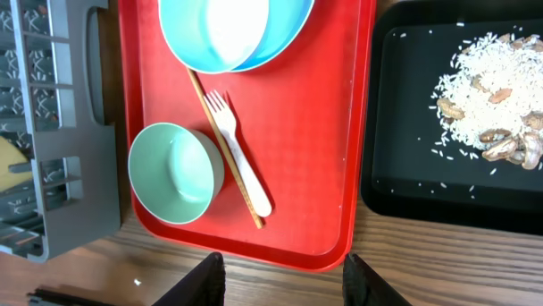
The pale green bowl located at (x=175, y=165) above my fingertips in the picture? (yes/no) Yes.
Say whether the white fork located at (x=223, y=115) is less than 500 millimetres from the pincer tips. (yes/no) Yes.
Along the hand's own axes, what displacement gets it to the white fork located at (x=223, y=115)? 72 millimetres left, 23 millimetres down, 260 millimetres forward.
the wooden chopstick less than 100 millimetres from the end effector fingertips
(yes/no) No.
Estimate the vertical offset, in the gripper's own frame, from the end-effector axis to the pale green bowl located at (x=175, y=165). 94 millimetres down.
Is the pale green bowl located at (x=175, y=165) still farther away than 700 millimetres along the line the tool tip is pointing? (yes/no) No.
